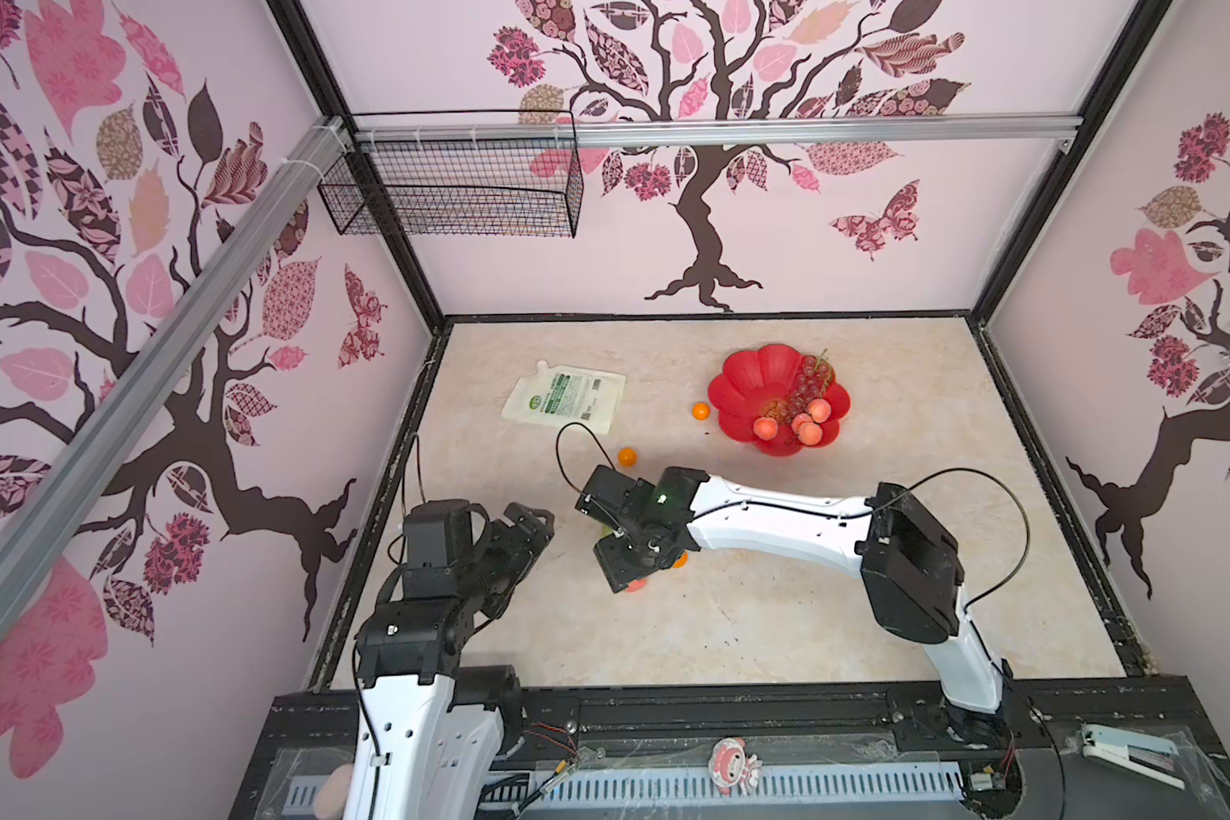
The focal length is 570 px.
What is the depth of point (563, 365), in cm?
113.8
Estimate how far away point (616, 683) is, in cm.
79.9
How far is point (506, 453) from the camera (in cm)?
104.1
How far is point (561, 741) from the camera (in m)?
0.74
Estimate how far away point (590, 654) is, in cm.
82.1
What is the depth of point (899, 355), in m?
1.18
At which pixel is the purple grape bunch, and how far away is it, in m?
(815, 374), 1.058 m
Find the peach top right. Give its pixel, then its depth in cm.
(819, 410), 103.1 cm
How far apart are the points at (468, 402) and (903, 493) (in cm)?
84.5
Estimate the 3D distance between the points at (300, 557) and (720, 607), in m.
0.62
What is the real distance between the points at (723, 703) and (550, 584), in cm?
30.9
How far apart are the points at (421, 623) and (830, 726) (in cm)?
56.2
